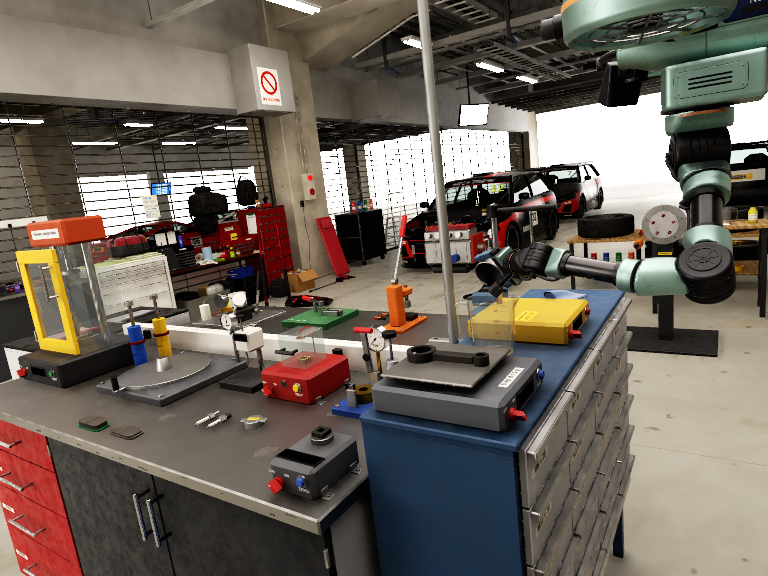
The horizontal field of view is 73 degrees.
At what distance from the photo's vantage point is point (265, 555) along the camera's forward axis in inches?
44.60

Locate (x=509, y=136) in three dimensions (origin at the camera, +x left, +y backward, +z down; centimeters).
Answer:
(-476.7, -1954.6, -575.5)

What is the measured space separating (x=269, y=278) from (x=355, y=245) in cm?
239.1

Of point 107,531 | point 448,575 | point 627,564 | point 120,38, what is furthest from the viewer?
point 120,38

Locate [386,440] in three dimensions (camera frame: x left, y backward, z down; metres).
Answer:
(-0.005, -1.024, 0.303)

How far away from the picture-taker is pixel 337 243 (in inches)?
363.84

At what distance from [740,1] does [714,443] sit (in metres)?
2.42

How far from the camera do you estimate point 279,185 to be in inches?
338.93

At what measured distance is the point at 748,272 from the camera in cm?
518.1

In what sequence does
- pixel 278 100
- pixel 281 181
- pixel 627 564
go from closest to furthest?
pixel 627 564 < pixel 278 100 < pixel 281 181

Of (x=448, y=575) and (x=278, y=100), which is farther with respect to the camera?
(x=278, y=100)

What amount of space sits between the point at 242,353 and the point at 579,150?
29.19 metres

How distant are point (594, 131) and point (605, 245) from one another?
21073 mm

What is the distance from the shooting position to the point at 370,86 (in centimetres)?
974.1

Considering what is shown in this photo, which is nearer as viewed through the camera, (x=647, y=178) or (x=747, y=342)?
(x=747, y=342)

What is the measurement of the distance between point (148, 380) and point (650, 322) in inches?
169.30

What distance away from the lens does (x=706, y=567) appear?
1864 millimetres

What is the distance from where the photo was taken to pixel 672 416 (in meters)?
2.95

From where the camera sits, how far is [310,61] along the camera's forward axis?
8.77m

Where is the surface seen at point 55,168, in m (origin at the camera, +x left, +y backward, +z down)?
(8.420, -13.189, -3.063)

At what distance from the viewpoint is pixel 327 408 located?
4.836ft

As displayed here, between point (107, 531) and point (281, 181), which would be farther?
point (281, 181)

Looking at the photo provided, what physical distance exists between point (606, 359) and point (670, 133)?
0.68 metres
